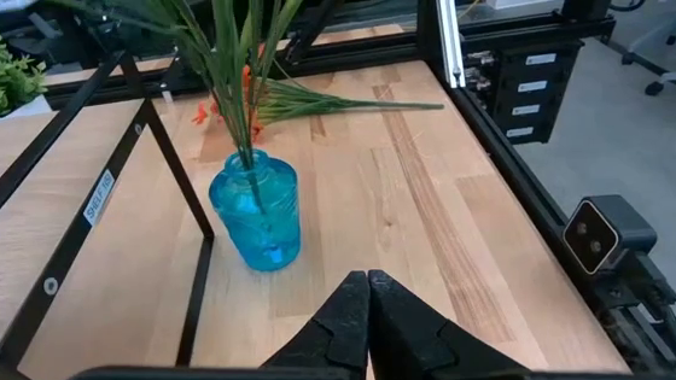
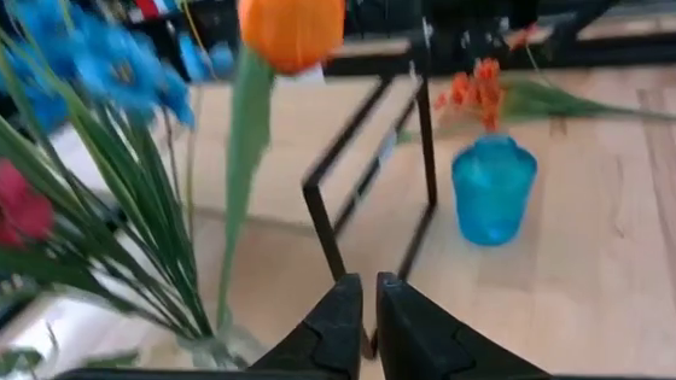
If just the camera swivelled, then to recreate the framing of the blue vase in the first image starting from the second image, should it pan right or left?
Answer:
right
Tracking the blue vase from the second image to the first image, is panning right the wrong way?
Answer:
yes
